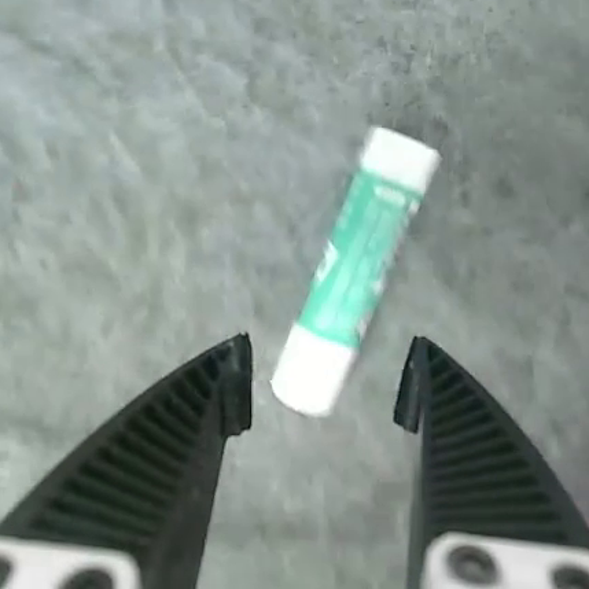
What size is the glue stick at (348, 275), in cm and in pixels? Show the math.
Real size ≈ 9.2 cm
Edge pixels: (292, 408), (407, 138)
Size in the image = √((407 - 292)² + (408 - 138)²) = 293 px
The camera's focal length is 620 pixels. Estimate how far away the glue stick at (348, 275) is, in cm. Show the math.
Depth = focal length · real size / size in the image = 620 · 9.2 / 293 = 19.5 cm
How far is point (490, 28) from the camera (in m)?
0.184
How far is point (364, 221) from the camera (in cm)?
19.0
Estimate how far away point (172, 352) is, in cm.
19.6
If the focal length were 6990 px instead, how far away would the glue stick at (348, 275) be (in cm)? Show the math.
Depth = focal length · real size / size in the image = 6990 · 9.2 / 293 = 219.5 cm
